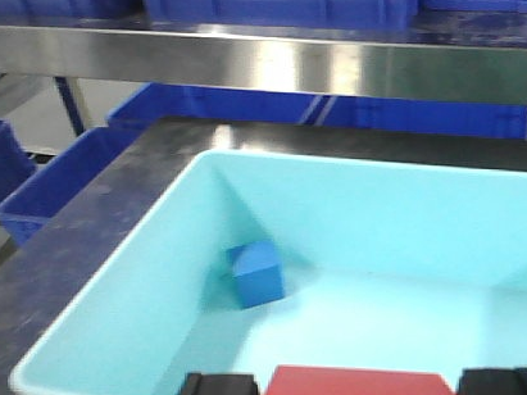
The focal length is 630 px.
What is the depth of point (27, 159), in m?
1.654
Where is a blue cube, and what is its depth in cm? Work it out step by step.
Pixel: (254, 262)
Endpoints: (249, 244), (265, 302)
Size in the image = √((265 - 249)² + (302 - 244)²) = 60 px
True size ≈ 4.6 cm
Depth = focal length · true size / size in the image = 630 · 4.6 / 60 = 48.3 cm
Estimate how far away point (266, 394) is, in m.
0.099
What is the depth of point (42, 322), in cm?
48.7
